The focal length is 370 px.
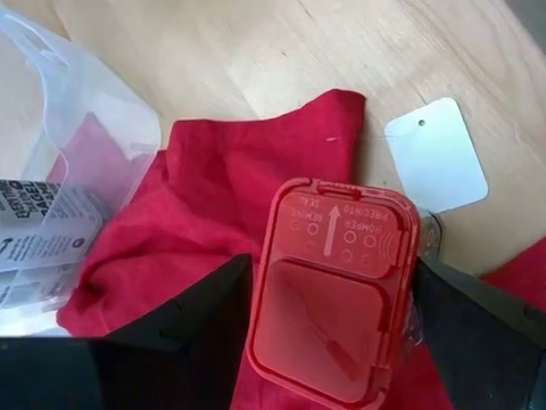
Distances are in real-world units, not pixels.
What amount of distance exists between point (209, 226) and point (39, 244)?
0.109 metres

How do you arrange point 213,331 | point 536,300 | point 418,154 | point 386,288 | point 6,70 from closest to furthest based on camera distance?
point 213,331, point 386,288, point 536,300, point 418,154, point 6,70

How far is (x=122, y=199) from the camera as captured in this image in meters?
0.265

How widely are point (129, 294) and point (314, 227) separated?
15.8 cm

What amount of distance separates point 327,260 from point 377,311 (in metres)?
0.020

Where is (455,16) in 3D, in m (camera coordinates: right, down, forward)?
(0.087, -0.089, 0.170)

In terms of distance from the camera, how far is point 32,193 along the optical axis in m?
0.232

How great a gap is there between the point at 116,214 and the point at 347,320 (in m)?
0.183

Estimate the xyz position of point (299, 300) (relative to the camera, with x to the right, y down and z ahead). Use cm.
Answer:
(0.8, 2.8, 11.0)

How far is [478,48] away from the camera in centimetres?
16.5

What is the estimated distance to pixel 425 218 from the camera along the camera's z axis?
171 mm

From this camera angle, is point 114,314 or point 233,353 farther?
point 114,314

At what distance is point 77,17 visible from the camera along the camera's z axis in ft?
1.003

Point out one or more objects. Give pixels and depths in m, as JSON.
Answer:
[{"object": "small red tin", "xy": [333, 289], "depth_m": 0.105}]

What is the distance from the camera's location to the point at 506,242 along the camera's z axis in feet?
0.514

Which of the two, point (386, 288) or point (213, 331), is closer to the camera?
point (213, 331)

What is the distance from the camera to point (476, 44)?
0.543ft

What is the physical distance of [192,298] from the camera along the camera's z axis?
2.98 inches
